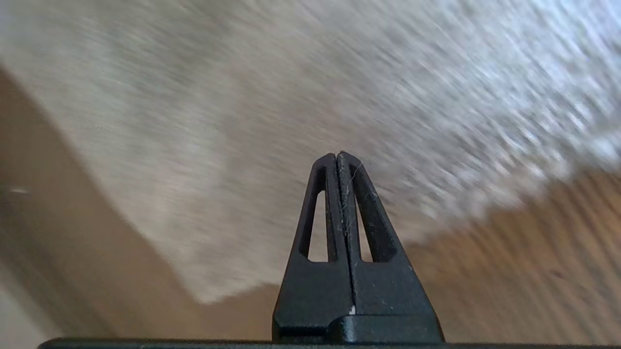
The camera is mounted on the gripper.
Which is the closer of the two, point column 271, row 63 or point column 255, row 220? point column 271, row 63
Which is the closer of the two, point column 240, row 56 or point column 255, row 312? point column 240, row 56
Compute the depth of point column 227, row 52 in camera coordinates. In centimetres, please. 14.4 cm
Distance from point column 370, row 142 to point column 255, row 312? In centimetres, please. 20.6 cm
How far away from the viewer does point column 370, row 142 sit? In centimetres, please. 13.0 cm
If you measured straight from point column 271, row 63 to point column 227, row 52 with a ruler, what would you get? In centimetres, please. 2.5 cm
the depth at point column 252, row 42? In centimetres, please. 13.4 cm
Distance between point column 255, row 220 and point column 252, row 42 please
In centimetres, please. 10.4 cm
